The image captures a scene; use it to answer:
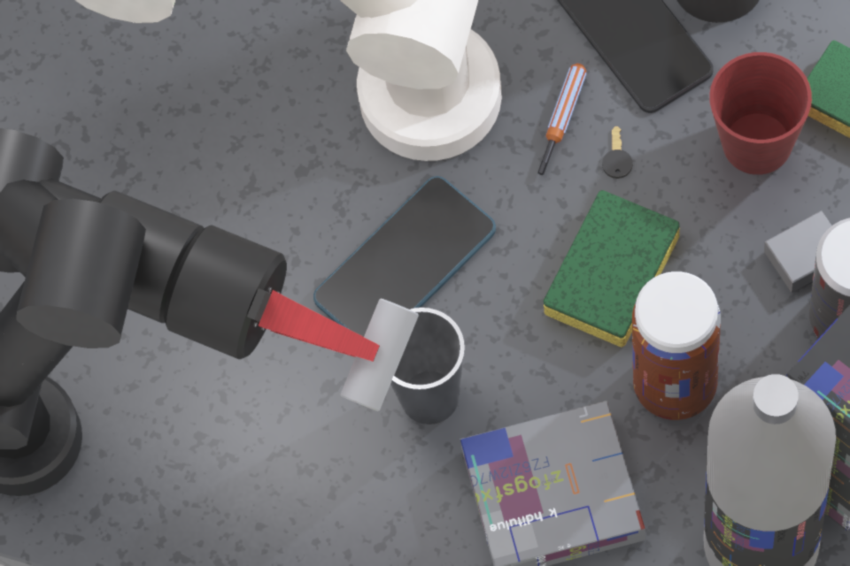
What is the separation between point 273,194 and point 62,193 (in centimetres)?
39.5

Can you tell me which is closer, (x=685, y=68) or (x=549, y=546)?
(x=549, y=546)

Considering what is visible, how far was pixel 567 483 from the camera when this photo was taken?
239.3cm

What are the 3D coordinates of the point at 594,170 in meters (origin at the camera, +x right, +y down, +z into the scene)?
(0.136, -0.091, 2.526)

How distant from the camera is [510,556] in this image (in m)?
2.37

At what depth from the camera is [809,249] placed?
2.46 metres

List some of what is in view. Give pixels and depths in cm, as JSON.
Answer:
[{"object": "screwdriver", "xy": [563, 110], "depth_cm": 253.4}, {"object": "sponge", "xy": [610, 267], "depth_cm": 246.5}]

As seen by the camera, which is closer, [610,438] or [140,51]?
[610,438]

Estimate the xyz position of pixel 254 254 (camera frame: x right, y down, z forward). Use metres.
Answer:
(-0.116, -0.020, 2.138)

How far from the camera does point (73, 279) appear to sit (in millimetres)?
2070

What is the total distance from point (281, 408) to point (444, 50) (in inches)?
12.43

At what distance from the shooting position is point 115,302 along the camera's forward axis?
2.08 meters

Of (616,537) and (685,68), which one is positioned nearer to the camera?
(616,537)

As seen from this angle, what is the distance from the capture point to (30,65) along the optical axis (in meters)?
2.60

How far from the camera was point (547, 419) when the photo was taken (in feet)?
7.92

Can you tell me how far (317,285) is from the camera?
250.3cm

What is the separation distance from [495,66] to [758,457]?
0.51m

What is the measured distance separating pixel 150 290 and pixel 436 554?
0.39m
